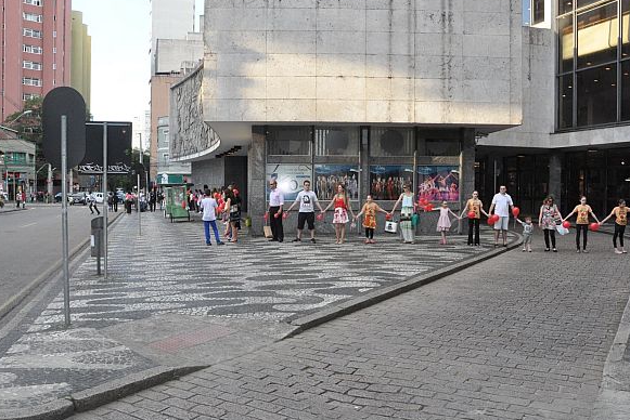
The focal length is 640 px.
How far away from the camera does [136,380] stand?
4929mm

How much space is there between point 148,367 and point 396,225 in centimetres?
1422

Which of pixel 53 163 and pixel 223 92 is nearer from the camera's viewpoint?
pixel 53 163

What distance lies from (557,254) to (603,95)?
53.2ft

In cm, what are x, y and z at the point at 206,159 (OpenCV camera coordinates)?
(-723, -336, 4281)

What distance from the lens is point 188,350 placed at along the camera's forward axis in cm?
601

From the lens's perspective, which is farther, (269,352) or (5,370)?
(269,352)

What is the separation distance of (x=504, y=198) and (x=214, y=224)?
806 cm

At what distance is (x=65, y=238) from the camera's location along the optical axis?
6834mm

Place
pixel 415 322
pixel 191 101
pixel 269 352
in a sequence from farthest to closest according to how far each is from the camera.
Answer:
pixel 191 101 > pixel 415 322 > pixel 269 352

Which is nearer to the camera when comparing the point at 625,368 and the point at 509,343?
the point at 625,368

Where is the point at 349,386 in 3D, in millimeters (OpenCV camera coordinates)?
(274, 1405, 5095)

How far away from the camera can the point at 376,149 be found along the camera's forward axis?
2116cm

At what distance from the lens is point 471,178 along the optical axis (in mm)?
21419

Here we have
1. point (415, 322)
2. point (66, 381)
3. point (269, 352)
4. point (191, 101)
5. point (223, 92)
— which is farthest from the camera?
point (191, 101)

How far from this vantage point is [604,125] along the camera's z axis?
95.0 ft

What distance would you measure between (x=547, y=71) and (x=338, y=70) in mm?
16076

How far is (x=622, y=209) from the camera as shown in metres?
16.7

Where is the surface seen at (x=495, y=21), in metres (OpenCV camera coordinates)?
(5.61, -5.91, 20.38)

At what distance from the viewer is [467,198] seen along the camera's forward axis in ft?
70.4

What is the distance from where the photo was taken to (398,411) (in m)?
4.55

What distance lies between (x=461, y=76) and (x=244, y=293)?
13360mm

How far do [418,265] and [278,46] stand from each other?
31.5ft
